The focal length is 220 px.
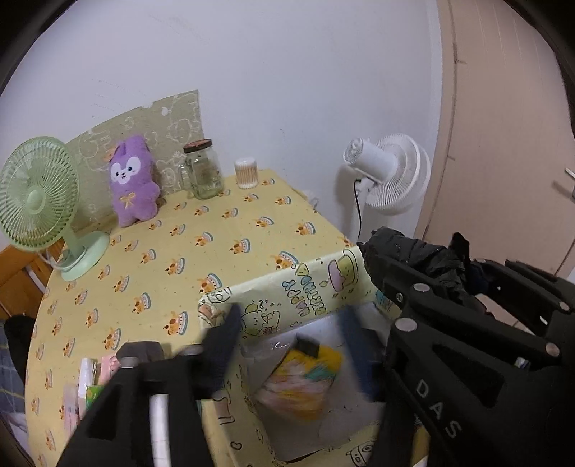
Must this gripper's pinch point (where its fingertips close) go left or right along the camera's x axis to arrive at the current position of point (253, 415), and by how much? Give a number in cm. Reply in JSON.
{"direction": "left", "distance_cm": 2.7}

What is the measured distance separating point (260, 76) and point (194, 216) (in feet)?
1.391

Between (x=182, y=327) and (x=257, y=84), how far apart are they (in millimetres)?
603

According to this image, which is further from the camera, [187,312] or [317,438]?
[187,312]

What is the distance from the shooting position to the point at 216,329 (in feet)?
0.294

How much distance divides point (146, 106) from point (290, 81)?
406mm

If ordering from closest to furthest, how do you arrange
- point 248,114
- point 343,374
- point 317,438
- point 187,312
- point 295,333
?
point 317,438 → point 343,374 → point 295,333 → point 187,312 → point 248,114

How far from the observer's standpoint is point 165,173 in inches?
20.48

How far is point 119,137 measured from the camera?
392mm

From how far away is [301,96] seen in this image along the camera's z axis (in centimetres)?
54.8

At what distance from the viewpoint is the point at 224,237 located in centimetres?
38.4

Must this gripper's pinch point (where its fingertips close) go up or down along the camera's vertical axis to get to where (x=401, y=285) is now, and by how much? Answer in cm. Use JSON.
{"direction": "up", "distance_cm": 1.9}

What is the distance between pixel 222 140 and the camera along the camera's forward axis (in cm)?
54.1

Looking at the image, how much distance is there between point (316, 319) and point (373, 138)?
2.558ft

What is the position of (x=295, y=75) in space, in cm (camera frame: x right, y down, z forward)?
(1.6, -51.3, 49.6)

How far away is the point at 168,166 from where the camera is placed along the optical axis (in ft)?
1.682

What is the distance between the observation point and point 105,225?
46.4 centimetres

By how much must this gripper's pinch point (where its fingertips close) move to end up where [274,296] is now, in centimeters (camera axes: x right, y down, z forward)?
(-1.3, 0.4, 5.4)

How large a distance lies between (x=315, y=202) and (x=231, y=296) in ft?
2.259

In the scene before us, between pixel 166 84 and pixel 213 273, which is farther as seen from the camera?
pixel 166 84

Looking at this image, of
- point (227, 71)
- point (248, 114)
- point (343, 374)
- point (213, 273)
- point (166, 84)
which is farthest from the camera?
point (248, 114)

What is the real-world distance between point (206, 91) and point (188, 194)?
28.9 cm

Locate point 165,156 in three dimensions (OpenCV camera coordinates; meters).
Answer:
(-0.337, -0.258, 0.493)

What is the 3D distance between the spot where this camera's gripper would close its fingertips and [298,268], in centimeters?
5.6

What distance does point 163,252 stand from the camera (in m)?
0.364

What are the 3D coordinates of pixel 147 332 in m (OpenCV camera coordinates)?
(-0.191, 0.110, 0.239)

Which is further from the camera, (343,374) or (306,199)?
(306,199)
